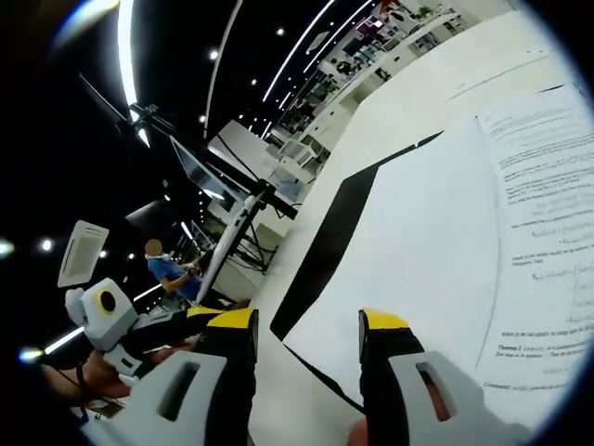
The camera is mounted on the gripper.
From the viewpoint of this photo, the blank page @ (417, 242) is 0.5 ft away.
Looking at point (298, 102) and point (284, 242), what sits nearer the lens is point (284, 242).
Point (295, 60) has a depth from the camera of 12.9 ft.
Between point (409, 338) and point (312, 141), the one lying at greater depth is point (312, 141).
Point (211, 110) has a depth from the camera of 10.8 ft.
